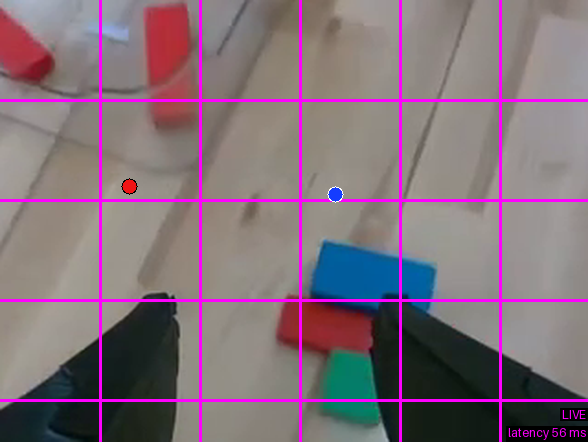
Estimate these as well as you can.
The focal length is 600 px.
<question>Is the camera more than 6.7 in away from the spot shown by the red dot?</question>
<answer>Yes</answer>
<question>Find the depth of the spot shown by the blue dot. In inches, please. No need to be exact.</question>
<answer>14 in from the camera.</answer>
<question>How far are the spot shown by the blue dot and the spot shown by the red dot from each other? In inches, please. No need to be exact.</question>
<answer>It's about 5 in.</answer>
